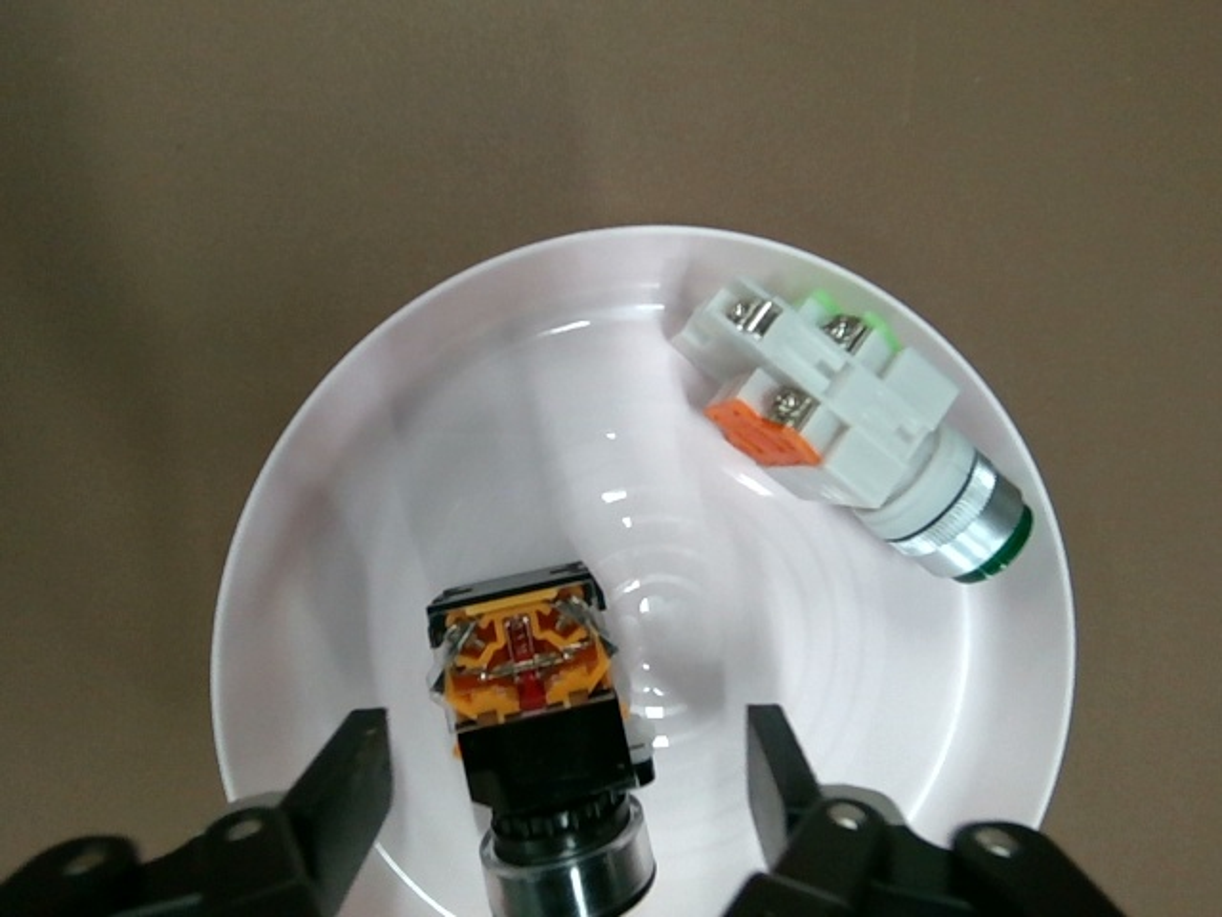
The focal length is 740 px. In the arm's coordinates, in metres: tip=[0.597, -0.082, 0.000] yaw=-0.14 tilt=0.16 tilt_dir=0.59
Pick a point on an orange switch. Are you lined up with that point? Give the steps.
Orange switch: at (535, 690)
Spot straight below the gripper: (567, 730)
Offset right in the picture ≈ -0.007 m
Offset up in the picture ≈ 0.016 m
Picture right, in the arm's axes = (cos(yaw), sin(yaw)) = (cos(-0.14), sin(-0.14)) = (0.990, -0.140)
Picture up, in the arm's axes = (-sin(yaw), cos(yaw)) = (0.140, 0.990)
Move = offset right × picture right + offset up × picture up = -0.007 × (0.990, -0.140) + 0.016 × (0.140, 0.990) = (-0.005, 0.017) m
Target = tip + move = (0.597, -0.082) + (-0.005, 0.017) = (0.592, -0.065) m
Length of the move = √((-0.005)² + 0.017²) = 0.018 m
Lined up (within 0.02 m)? 0.018 < 0.02, so yes
